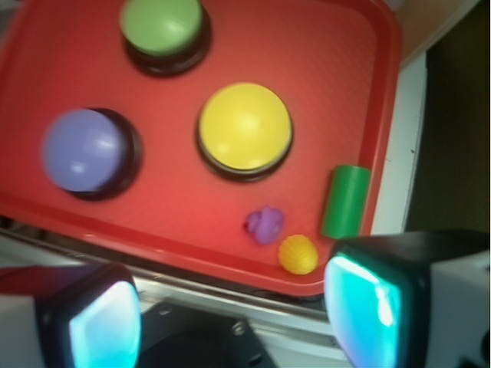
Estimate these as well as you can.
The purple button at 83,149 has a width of 3.2 inches.
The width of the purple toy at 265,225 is 1.2 inches.
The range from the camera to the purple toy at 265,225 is 8.0 inches.
